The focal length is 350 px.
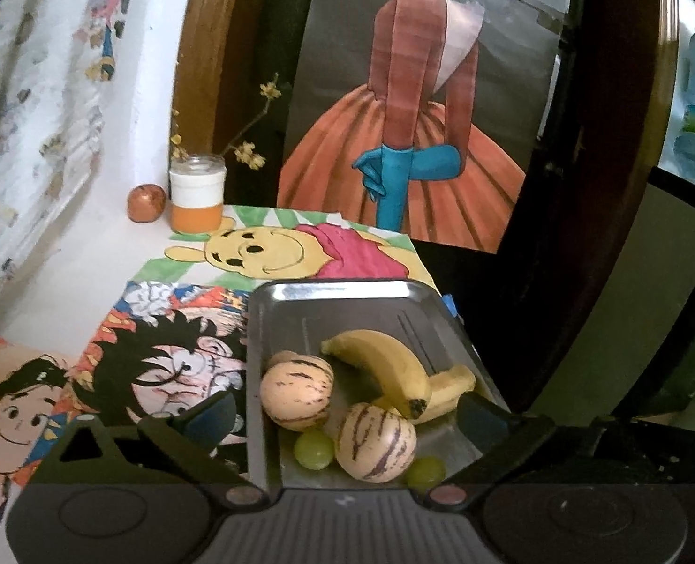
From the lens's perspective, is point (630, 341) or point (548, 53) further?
point (548, 53)

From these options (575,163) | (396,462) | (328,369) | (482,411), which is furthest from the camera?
(575,163)

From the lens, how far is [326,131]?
72.1 cm

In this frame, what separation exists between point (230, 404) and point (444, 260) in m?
0.849

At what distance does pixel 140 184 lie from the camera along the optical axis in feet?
1.713

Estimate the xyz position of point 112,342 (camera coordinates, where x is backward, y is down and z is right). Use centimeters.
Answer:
(-25.9, 5.1, -21.3)

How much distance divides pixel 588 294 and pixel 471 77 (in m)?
0.574

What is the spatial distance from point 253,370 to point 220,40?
1.635 ft

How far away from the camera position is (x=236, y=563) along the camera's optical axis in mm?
37

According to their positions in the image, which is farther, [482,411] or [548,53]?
[548,53]

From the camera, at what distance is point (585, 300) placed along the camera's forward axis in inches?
27.10

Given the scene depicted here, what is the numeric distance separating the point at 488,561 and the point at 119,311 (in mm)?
363

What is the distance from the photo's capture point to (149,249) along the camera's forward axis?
1.372 ft

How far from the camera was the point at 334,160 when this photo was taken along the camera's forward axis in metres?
0.755

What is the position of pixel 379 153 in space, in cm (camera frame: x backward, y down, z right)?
(-75.3, -29.3, 7.2)

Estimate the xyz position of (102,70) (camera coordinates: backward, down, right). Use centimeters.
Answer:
(-31.9, -30.1, -33.1)

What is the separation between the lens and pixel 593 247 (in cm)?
67.6

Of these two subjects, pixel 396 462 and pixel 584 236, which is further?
pixel 584 236

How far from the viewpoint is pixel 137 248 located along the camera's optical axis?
41.5 cm

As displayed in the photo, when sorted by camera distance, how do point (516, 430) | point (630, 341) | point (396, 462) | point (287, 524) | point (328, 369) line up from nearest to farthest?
point (287, 524) < point (516, 430) < point (396, 462) < point (328, 369) < point (630, 341)

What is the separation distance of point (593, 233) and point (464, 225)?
340 millimetres

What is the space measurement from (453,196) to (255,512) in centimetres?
85.3

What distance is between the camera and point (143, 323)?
292 millimetres
